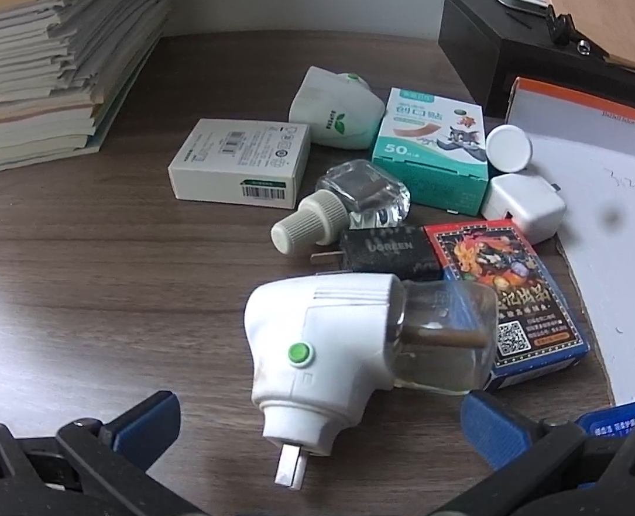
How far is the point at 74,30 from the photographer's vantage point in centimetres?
22.7

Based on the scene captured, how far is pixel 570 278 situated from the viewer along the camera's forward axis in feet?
0.740

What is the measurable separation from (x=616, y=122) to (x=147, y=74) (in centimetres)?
44.9

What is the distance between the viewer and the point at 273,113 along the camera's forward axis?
33.6 centimetres

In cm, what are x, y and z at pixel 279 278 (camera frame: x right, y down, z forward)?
(-1.9, 1.0, 22.0)

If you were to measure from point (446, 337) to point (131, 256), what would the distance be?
0.568 ft

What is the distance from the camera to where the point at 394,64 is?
1.361 ft

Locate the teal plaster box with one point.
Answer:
(432, 151)

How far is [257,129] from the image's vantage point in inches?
10.57

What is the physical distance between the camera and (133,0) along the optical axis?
336mm

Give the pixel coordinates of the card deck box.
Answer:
(505, 294)

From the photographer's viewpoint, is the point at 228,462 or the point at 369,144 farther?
the point at 369,144

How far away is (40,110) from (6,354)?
7.32 inches

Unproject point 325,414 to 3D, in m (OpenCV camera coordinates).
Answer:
(0.003, 0.052, 0.139)

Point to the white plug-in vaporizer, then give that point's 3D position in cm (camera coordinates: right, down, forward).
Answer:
[318, 347], at (0.0, 2.9, 14.2)

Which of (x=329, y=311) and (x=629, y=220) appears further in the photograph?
(x=629, y=220)

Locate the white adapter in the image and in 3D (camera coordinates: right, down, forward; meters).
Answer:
[523, 206], at (0.116, -0.031, 0.227)

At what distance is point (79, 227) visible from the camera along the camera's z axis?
24.5 cm

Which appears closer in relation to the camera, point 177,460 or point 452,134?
point 177,460

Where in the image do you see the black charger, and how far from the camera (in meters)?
(391,250), 0.206 meters

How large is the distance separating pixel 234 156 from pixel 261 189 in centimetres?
2.6

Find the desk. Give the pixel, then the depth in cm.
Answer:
(31, 277), 21.7 cm

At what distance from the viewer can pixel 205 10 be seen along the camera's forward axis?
474 mm
